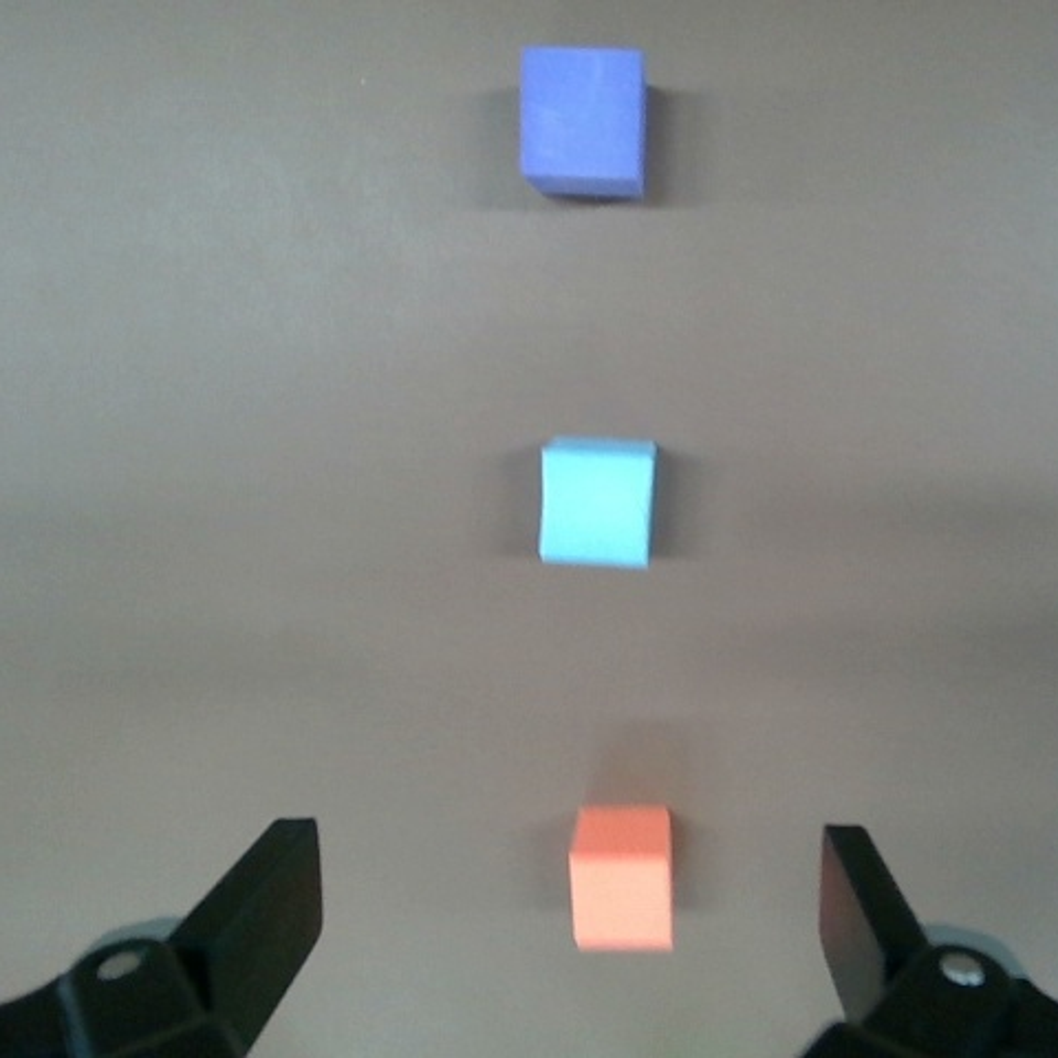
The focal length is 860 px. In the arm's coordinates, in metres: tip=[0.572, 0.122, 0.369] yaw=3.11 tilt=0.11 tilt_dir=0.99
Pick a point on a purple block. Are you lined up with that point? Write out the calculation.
Purple block: pixel (583, 115)
Going straight down, the gripper lands at: (642, 523)
Error right in the image: about -0.028 m
Error up in the image: about 0.209 m
Image right, in the arm's axes = (cos(yaw), sin(yaw)) = (cos(3.11), sin(3.11)) = (-1.000, 0.032)
Image up, in the arm's axes = (-sin(yaw), cos(yaw)) = (-0.032, -1.000)
Move = error right * image right + error up * image up = -0.028 * (-1.000, 0.032) + 0.209 * (-0.032, -1.000) = (0.021, -0.210) m
New position = tip + move = (0.572, 0.122) + (0.021, -0.210) = (0.593, -0.088) m
Length of the move = sqrt(0.021^2 + (-0.210)^2) = 0.211 m
Lined up (within 0.02 m)? 0.211 >= 0.02, so no
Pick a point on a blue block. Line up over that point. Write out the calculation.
Blue block: pixel (598, 503)
Going straight down, the gripper lands at: (642, 523)
Error right in the image: about -0.024 m
Error up in the image: about 0.011 m
Image right, in the arm's axes = (cos(yaw), sin(yaw)) = (cos(3.11), sin(3.11)) = (-1.000, 0.032)
Image up, in the arm's axes = (-sin(yaw), cos(yaw)) = (-0.032, -1.000)
Move = error right * image right + error up * image up = -0.024 * (-1.000, 0.032) + 0.011 * (-0.032, -1.000) = (0.024, -0.012) m
New position = tip + move = (0.572, 0.122) + (0.024, -0.012) = (0.596, 0.110) m
Length of the move = sqrt(0.024^2 + (-0.012)^2) = 0.027 m
Lined up before moving (within 0.02 m)? 0.027 >= 0.02, so no
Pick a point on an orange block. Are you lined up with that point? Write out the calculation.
Orange block: pixel (620, 876)
Going straight down, the gripper lands at: (642, 523)
Error right in the image: about -0.015 m
Error up in the image: about -0.224 m
Image right, in the arm's axes = (cos(yaw), sin(yaw)) = (cos(3.11), sin(3.11)) = (-1.000, 0.032)
Image up, in the arm's axes = (-sin(yaw), cos(yaw)) = (-0.032, -1.000)
Move = error right * image right + error up * image up = -0.015 * (-1.000, 0.032) + (-0.224) * (-0.032, -1.000) = (0.022, 0.224) m
New position = tip + move = (0.572, 0.122) + (0.022, 0.224) = (0.594, 0.346) m
Length of the move = sqrt(0.022^2 + 0.224^2) = 0.225 m
Lined up (within 0.02 m)? 0.225 >= 0.02, so no
